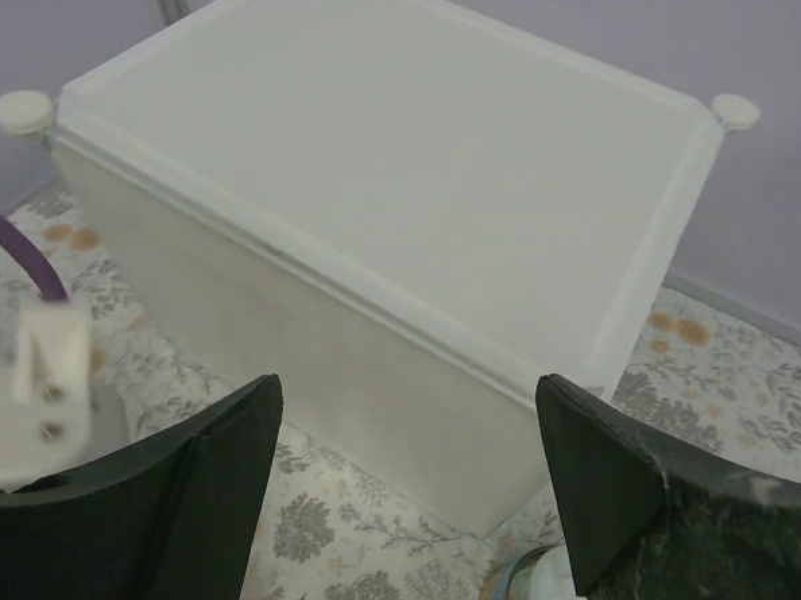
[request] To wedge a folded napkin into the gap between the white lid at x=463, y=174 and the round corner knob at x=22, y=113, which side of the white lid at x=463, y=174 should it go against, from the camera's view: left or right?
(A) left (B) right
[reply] A
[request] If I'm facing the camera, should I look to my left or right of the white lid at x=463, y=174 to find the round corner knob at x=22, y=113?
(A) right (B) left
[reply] A
